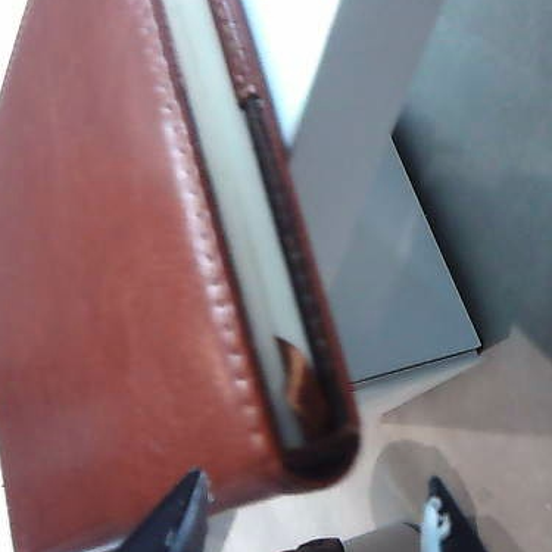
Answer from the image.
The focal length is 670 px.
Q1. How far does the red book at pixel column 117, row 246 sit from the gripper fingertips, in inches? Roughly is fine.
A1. 3 inches

